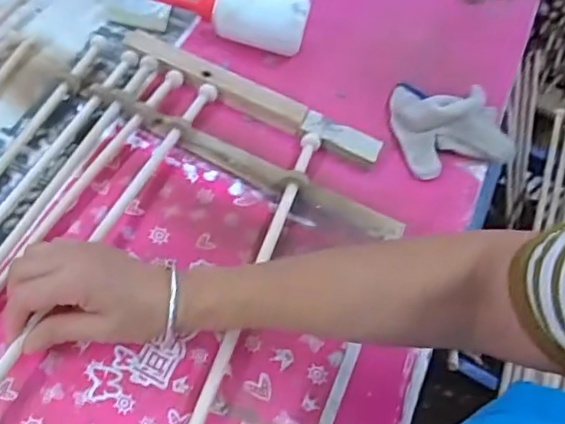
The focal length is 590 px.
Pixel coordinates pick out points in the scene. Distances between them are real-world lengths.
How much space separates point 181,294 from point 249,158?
208mm

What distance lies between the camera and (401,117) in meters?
0.664

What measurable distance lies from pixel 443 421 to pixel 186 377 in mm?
544

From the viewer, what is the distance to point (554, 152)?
42.77 inches

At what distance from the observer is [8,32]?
603 millimetres

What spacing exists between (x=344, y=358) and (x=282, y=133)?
0.242 meters

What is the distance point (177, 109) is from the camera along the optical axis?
0.639 m

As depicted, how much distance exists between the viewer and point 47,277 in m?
0.406

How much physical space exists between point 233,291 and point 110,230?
14.2 centimetres

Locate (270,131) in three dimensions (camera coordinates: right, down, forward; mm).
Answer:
(-17, -82, 628)

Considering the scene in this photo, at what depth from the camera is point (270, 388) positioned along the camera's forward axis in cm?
47.5

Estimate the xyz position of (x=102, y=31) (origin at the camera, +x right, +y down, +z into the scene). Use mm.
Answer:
(-208, -206, 660)

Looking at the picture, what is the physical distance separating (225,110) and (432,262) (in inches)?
11.33

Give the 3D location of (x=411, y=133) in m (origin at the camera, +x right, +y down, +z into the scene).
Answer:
(0.124, -0.079, 0.660)

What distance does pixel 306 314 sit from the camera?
44.0 cm

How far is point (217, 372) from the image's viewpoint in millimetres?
469

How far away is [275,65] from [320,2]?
14.9cm

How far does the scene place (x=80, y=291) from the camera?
40.5cm
